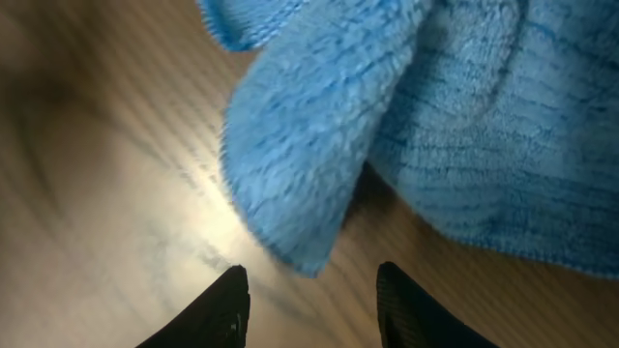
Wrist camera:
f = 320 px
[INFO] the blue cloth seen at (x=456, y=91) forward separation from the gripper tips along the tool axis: 46 millimetres
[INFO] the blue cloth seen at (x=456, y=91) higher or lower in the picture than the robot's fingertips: higher
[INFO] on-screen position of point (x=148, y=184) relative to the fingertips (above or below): above
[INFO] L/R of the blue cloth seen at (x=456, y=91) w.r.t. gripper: right
